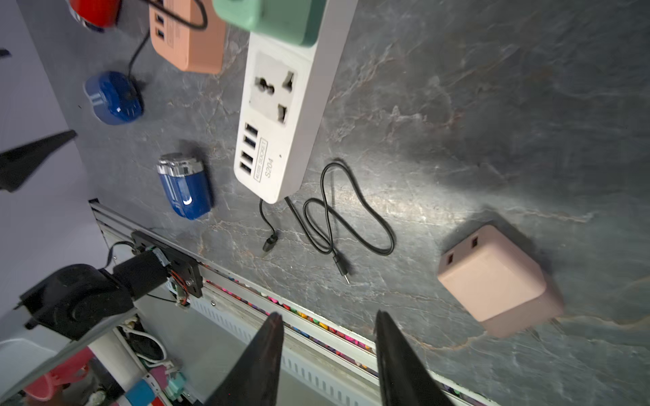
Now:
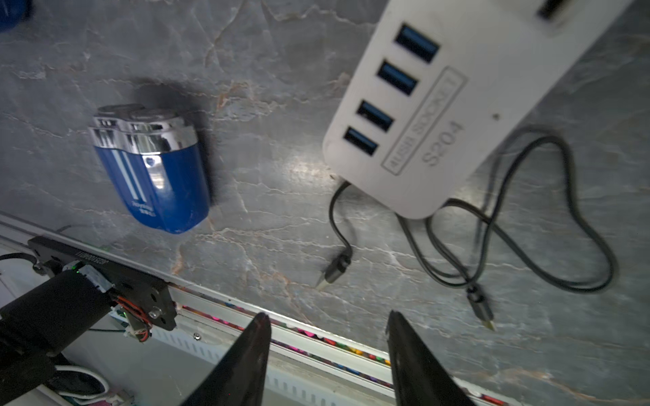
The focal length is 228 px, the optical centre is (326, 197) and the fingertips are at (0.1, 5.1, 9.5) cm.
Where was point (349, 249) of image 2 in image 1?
[272, 230]
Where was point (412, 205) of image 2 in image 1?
[269, 197]
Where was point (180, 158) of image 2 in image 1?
[193, 178]
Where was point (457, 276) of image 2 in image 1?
[329, 247]
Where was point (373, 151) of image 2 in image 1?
[250, 171]
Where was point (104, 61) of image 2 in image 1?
[168, 132]
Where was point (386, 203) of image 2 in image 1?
[260, 197]
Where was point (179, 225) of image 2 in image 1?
[194, 215]
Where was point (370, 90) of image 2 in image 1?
[243, 147]
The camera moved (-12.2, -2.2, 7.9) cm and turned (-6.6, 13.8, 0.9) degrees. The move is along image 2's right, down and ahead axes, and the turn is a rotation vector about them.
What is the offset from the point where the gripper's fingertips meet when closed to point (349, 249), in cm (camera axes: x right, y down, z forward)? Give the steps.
Match in image 1: (272, 230)
Lens distortion: small
Corrected for the turn = (272, 230) rotated by (6.6, -13.8, -0.9) degrees = (211, 207)
Shift in x = 211 − 349 = -138 px
Pixels from centre = 211 − 326 = -115 px
Depth = (focal length × move right − pixels from centre × move ahead) ÷ shift = (228 × (-12.2) − (-115) × 7.9) ÷ (-138) = (-2781.6 − (-908.5)) ÷ (-138) = -1873.1 ÷ (-138) = 13.6 cm
Right of the camera ≈ 1.4 cm
Down from the camera ≈ 2.9 cm
From the fingertips = (right, down, depth) − fingertips = (1.4, 2.9, 13.6) − (0.1, 5.1, 9.5) = (1.3, -2.2, 4.1) cm
Between the fingers? no
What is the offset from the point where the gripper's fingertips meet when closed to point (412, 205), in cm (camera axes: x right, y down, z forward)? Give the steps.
Match in image 1: (269, 197)
Lens distortion: small
Corrected for the turn = (269, 197) rotated by (6.6, -13.8, -0.9) degrees = (205, 171)
Shift in x = 205 − 412 = -207 px
Pixels from centre = 205 − 326 = -121 px
Depth = (focal length × move right − pixels from centre × move ahead) ÷ shift = (228 × (-12.2) − (-121) × 7.9) ÷ (-207) = (-2781.6 − (-955.9)) ÷ (-207) = -1825.7 ÷ (-207) = 8.8 cm
Right of the camera = (x − centre x) × depth ÷ focal length = (412 − 326) × 8.8 ÷ 228 = 3.3 cm
Down from the camera = (y − centre y) × depth ÷ focal length = (205 − 197) × 8.8 ÷ 228 = 0.3 cm
From the fingertips = (right, down, depth) − fingertips = (3.3, 0.3, 8.8) − (0.1, 5.1, 9.5) = (3.2, -4.8, -0.7) cm
Between the fingers? no
